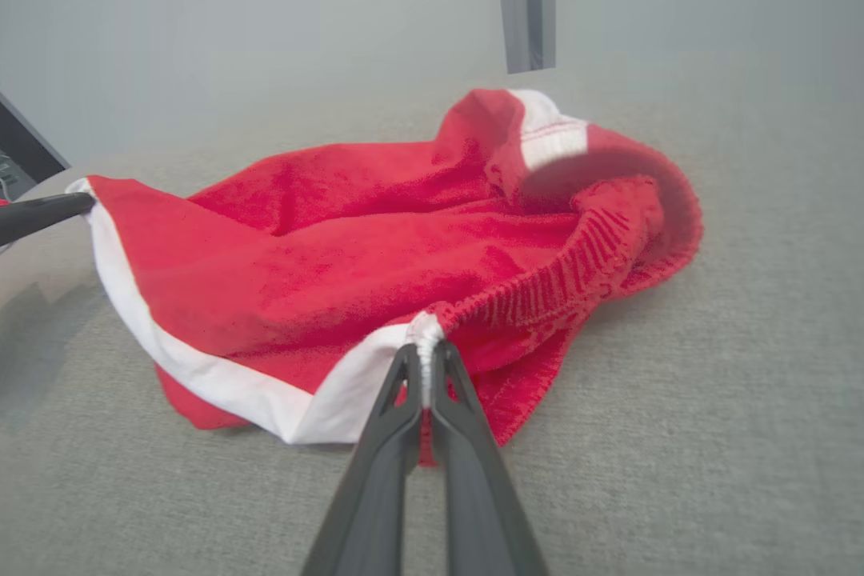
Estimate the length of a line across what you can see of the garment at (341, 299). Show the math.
Actual size: about 22.4 cm
Opposite edges: (141, 344), (701, 220)
Size in pixels = sqrt((701 - 141)^2 + (344 - 220)^2) = 574 px
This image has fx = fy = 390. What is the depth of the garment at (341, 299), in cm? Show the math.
Distance from the camera = focal length * actual size / size in pixels = 390 * 22.4 / 574 = 15.2 cm
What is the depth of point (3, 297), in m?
0.29
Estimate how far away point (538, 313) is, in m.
0.12
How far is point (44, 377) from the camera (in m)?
0.22
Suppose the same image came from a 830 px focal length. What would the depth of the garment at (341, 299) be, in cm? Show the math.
Distance from the camera = focal length * actual size / size in pixels = 830 * 22.4 / 574 = 32.4 cm
